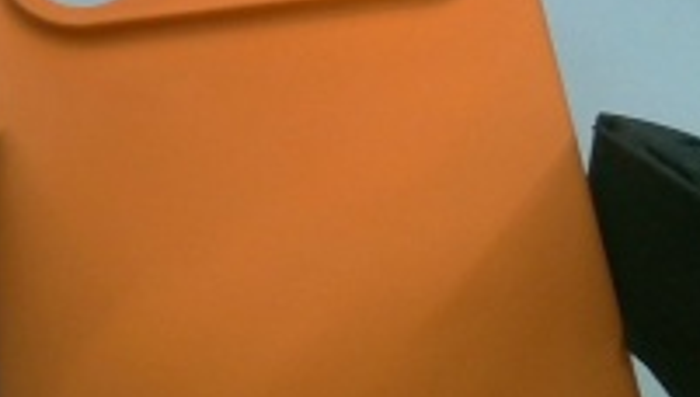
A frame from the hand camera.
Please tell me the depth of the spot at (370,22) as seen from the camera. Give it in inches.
About 3.4 inches.
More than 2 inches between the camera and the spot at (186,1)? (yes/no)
Yes.
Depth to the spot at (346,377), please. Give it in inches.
I'd say 3.2 inches.
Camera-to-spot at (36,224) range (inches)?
Around 3.0 inches.
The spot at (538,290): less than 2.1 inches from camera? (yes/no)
No.
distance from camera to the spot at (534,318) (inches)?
3.4 inches or so.
